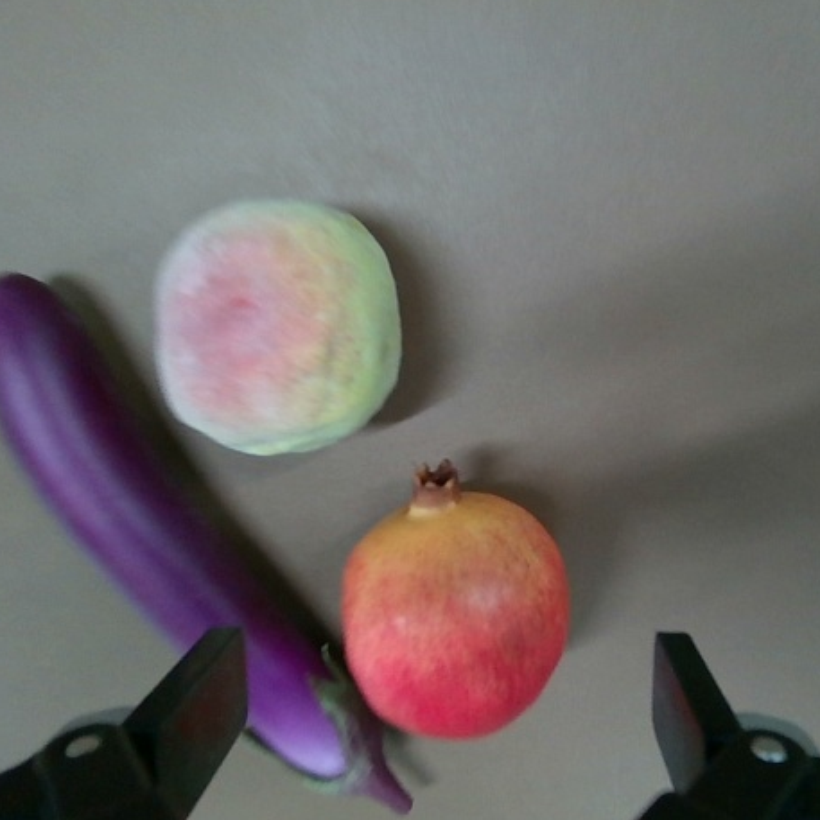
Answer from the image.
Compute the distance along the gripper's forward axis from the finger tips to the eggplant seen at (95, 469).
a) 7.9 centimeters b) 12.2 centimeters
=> a)
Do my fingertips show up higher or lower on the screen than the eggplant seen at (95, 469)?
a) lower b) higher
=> a)
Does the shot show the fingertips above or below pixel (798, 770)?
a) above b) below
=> a)
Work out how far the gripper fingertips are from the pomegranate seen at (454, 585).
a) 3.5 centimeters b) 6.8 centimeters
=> a)
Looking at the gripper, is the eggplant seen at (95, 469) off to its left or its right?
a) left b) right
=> a)
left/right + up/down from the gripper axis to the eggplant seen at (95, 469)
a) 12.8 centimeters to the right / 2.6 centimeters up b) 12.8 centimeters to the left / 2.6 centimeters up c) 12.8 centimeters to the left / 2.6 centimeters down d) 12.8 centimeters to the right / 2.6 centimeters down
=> b)
